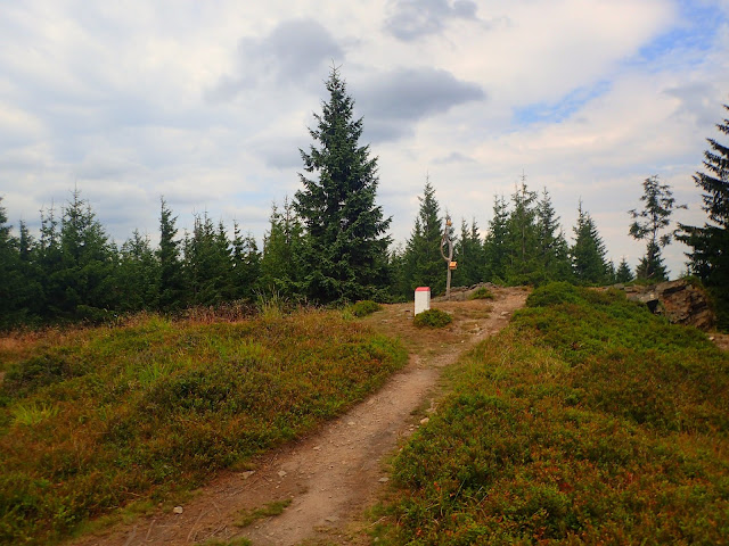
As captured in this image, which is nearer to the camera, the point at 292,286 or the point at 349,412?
the point at 349,412

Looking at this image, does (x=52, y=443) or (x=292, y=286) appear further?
(x=292, y=286)

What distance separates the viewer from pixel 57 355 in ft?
32.9

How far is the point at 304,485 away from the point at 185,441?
77.4 inches

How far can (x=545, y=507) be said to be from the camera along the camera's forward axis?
4148mm

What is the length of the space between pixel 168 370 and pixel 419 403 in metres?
5.55

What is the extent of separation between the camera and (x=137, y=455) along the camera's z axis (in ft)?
19.1

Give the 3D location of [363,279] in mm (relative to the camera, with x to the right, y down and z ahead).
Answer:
(-33, 365, 23234)

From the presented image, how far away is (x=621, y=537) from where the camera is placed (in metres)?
3.48

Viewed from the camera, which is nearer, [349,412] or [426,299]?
[349,412]

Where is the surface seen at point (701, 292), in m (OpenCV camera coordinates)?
(15.45, 0.92, 18.30)

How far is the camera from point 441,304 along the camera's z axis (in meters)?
18.8

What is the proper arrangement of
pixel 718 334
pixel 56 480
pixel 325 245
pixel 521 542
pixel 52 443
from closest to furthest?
pixel 521 542 → pixel 56 480 → pixel 52 443 → pixel 718 334 → pixel 325 245

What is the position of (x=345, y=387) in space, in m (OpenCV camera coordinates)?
(-0.41, 2.49, 8.68)

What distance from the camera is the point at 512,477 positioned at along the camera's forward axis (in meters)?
4.83

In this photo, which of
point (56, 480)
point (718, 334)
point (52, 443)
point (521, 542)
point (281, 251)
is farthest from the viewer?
point (281, 251)

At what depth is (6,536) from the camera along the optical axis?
420 centimetres

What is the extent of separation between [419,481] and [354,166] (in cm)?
2041

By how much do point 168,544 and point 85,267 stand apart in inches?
1185

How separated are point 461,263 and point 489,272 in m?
6.35

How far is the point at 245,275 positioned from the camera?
37.7 meters

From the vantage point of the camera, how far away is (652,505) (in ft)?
12.9

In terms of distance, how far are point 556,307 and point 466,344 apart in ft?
13.7
